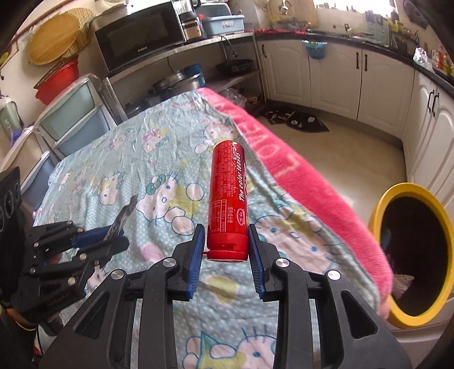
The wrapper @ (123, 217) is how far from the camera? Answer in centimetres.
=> 13.8 centimetres
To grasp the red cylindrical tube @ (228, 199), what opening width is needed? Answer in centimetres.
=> 2.6 centimetres
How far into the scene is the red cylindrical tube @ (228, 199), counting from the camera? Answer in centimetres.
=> 11.2 centimetres
